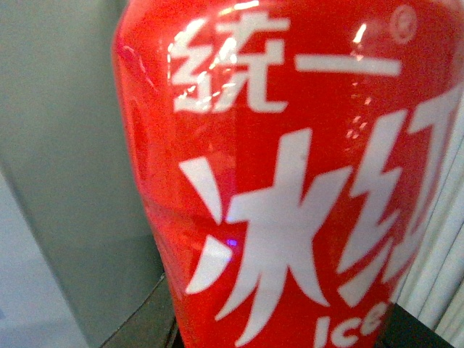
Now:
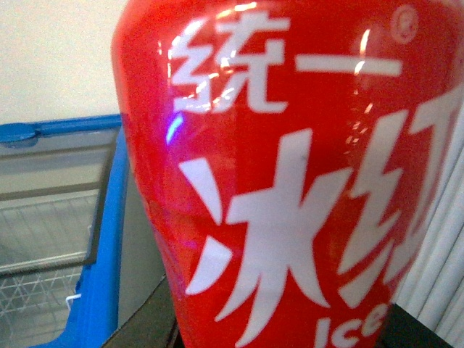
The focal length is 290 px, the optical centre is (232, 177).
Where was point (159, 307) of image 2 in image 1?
on the gripper
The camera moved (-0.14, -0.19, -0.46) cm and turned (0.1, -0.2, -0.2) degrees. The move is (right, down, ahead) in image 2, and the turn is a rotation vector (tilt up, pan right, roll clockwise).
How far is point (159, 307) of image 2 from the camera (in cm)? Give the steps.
Same point in image 1: it moves with the camera, so can't triangulate
Depth ≈ 6.8 cm
